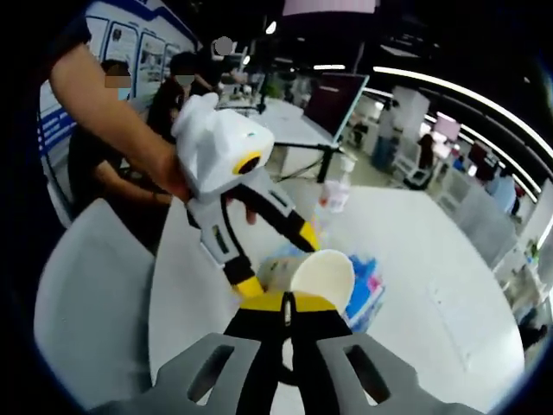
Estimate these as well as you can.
point (411, 96) depth beyond the cup @ (320, 278): 3109 millimetres
the cup @ (320, 278) → point (427, 143) length: 3012 millimetres
point (427, 143) vs point (166, 255) depth delta: 1715 millimetres
